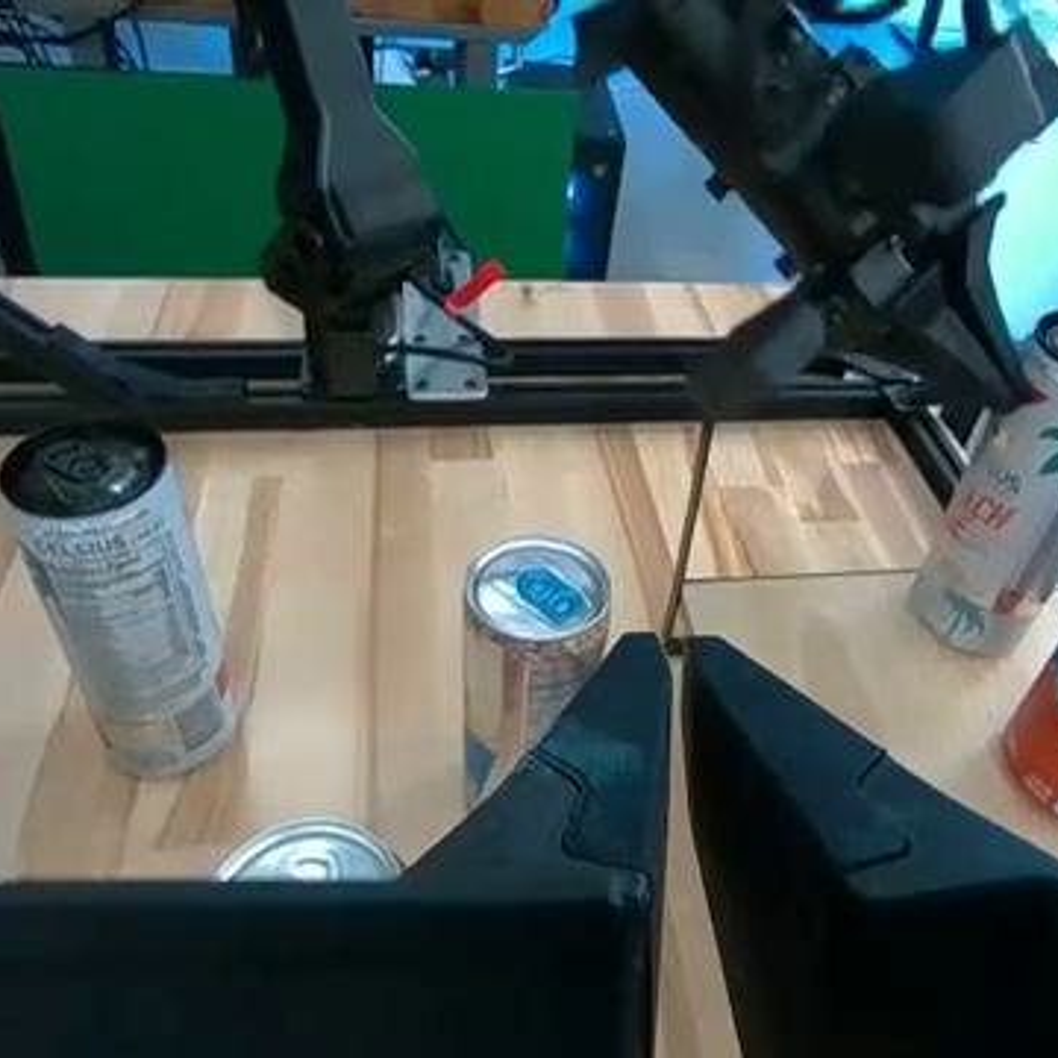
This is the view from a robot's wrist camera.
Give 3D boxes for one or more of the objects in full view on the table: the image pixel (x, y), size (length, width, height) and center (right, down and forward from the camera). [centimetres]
silver can: [110, 553], [5.4, 4.9, 15.5], [-15.3, 3.9, 39.1] cm

